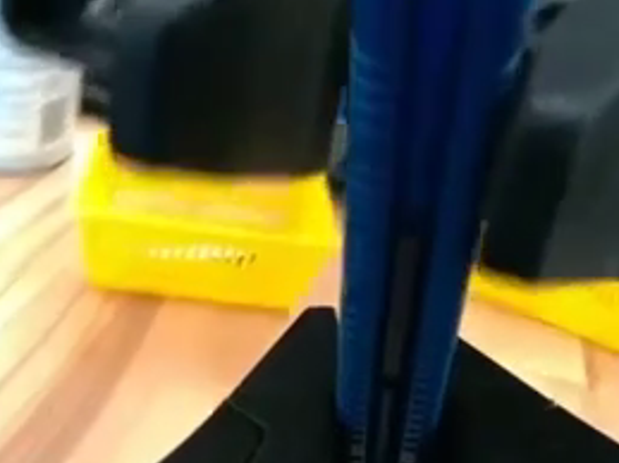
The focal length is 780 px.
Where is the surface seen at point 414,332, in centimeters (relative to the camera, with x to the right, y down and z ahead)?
(0.9, 0.9, 6.6)

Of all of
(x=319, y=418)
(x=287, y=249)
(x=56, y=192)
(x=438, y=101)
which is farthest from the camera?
(x=56, y=192)

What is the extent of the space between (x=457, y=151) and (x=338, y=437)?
0.035 meters

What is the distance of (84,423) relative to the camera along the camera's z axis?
1.181 feet

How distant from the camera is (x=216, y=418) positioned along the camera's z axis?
0.074 metres

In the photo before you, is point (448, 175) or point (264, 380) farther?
point (264, 380)

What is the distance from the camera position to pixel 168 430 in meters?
0.369

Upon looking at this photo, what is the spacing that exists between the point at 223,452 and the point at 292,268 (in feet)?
1.269

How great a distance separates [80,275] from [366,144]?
43.1cm

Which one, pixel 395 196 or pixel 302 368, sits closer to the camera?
pixel 395 196

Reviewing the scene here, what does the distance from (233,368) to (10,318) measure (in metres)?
0.122

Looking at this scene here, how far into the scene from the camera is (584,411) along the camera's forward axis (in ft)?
1.503

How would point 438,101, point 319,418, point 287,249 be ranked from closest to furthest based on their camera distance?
1. point 438,101
2. point 319,418
3. point 287,249

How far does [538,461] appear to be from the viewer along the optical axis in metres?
0.065

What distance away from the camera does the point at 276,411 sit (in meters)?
0.075

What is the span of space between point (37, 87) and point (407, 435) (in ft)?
1.657

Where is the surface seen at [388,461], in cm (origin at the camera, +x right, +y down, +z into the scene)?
(0.8, 2.3, 7.7)

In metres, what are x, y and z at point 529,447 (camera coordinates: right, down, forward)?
(0.019, 0.019, 0.067)

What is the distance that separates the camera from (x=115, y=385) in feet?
1.270

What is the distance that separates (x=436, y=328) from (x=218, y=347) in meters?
0.376

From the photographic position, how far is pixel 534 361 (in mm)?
495

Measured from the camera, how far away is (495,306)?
0.541 metres

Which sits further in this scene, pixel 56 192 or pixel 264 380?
pixel 56 192
